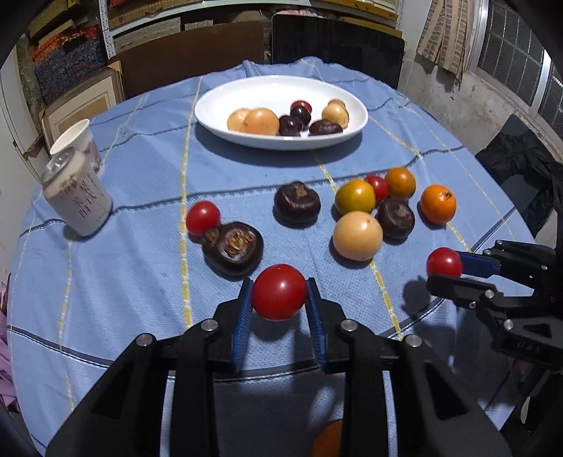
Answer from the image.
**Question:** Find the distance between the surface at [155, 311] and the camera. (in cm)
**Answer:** Its depth is about 14.6cm.

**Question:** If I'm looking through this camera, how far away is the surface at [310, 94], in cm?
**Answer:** The camera is 34.4cm from the surface at [310, 94].

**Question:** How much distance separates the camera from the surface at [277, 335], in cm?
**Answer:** It's about 14.3cm away.

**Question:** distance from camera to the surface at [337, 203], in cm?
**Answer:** Looks like 19.0cm.

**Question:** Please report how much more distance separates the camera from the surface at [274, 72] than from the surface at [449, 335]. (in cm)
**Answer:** My estimate is 31.4cm.

